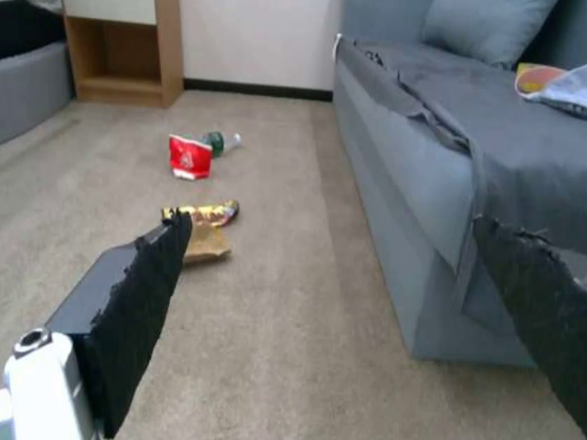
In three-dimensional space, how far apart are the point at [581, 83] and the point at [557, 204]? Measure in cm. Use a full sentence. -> The estimated distance from the point at [557, 204] to the point at [581, 83] is 39.4 cm.
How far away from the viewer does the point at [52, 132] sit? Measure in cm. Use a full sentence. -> Relative to the camera, the point at [52, 132] sits at a depth of 127.3 cm.
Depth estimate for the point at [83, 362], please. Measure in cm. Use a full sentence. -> The estimated depth of the point at [83, 362] from the camera is 6.5 cm.
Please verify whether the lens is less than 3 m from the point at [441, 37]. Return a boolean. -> True
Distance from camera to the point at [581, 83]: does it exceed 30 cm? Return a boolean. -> True
